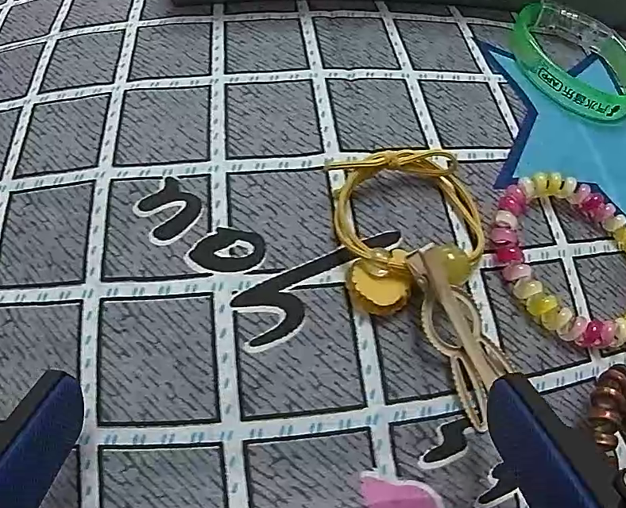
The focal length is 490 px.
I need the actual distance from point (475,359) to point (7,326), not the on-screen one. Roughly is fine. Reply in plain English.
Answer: 14 cm
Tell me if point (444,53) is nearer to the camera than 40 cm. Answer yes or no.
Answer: Yes.
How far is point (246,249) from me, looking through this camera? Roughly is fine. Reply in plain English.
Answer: Approximately 15 cm.
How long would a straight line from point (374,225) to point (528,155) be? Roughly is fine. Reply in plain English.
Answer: Around 8 cm, point to point.
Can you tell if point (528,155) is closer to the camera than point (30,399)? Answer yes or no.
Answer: No.
